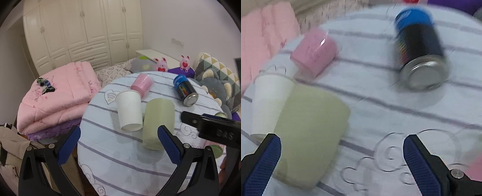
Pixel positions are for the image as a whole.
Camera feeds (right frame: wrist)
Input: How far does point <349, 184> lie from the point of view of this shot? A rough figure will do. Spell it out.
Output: one hundred ninety-two millimetres
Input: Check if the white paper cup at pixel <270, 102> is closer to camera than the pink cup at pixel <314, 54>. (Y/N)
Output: Y
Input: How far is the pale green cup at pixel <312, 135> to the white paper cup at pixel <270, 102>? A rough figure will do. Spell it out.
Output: eighty-eight millimetres
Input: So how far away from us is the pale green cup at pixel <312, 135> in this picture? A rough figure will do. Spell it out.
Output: one hundred seventy-seven millimetres
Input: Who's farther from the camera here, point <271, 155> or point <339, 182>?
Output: point <339, 182>
